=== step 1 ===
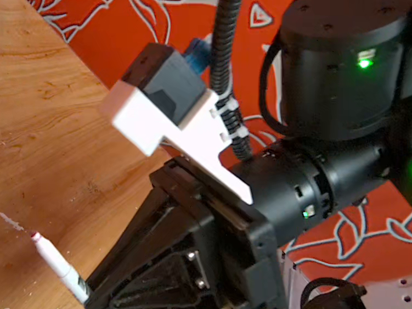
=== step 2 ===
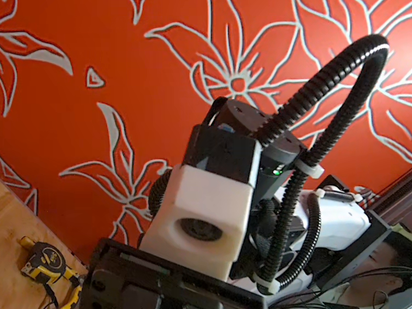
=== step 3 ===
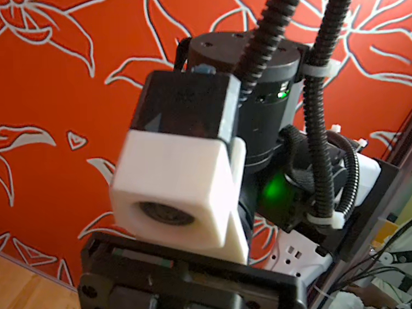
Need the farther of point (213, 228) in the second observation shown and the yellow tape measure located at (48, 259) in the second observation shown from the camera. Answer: the yellow tape measure located at (48, 259) in the second observation shown
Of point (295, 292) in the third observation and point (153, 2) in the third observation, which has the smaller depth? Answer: point (295, 292) in the third observation
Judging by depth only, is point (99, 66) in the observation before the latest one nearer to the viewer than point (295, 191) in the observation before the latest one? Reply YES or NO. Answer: NO
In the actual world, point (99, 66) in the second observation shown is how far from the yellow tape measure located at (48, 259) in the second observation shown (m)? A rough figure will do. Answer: 0.36 metres
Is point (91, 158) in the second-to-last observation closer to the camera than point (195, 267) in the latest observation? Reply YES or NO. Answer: NO
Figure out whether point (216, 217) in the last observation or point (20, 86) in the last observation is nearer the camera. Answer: point (216, 217) in the last observation
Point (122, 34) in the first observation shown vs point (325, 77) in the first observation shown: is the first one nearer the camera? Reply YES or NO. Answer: NO
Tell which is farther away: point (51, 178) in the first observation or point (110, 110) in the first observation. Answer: point (51, 178) in the first observation
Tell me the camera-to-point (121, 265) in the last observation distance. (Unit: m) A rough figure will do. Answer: 0.16 metres
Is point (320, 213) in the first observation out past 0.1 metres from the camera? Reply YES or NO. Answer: YES
